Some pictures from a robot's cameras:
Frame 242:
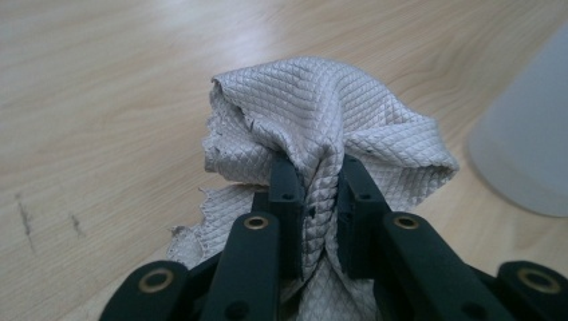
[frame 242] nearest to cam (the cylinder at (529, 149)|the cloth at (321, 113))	The cloth.
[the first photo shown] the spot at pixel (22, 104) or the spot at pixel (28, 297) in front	The spot at pixel (28, 297).
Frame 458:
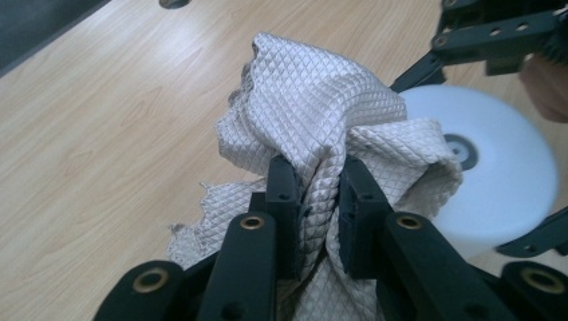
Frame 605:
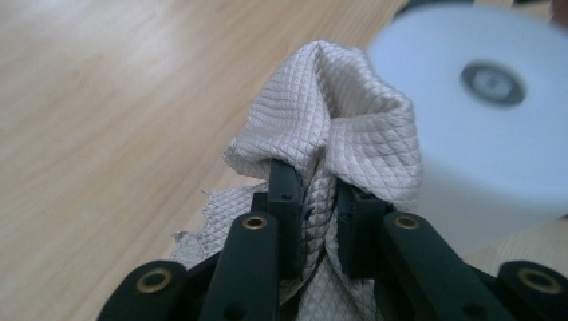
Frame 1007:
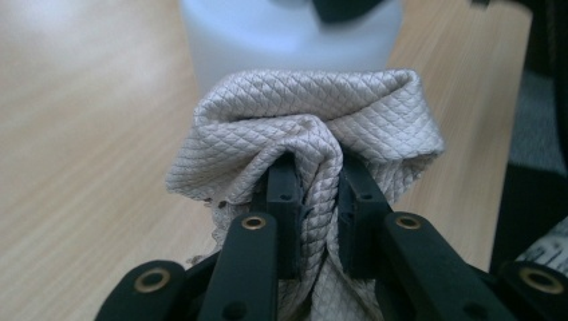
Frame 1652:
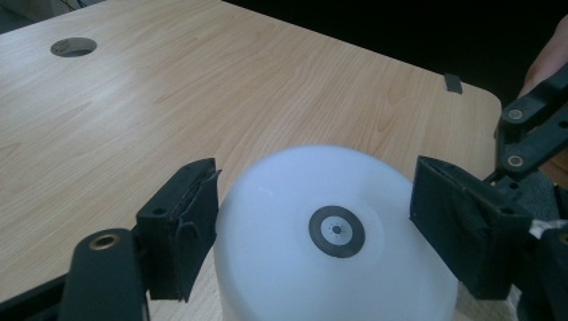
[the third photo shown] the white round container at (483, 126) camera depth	3.3 inches.
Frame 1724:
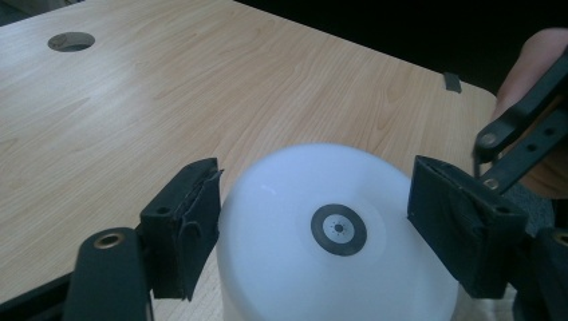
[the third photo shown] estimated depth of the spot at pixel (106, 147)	8.5 inches.
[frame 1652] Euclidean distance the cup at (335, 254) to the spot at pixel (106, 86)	12.8 inches.
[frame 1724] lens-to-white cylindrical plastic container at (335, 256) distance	3.7 inches.
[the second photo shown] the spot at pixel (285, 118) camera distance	4.1 inches.
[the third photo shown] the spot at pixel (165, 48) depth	10.6 inches.
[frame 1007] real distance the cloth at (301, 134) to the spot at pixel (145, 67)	8.7 inches.
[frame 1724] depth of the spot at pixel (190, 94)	12.5 inches.
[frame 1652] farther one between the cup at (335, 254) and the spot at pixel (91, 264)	The cup at (335, 254).
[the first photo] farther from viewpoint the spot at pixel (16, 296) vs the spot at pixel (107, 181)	The spot at pixel (107, 181).
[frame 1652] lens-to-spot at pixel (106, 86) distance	12.3 inches.
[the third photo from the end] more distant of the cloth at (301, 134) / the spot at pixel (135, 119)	The spot at pixel (135, 119).
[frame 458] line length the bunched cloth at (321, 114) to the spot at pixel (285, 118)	0.6 inches.
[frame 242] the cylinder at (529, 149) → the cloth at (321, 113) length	5.6 inches.
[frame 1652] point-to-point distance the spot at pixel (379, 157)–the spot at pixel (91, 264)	10.8 inches.
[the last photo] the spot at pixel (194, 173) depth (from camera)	3.3 inches.
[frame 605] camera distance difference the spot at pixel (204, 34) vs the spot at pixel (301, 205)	7.7 inches.
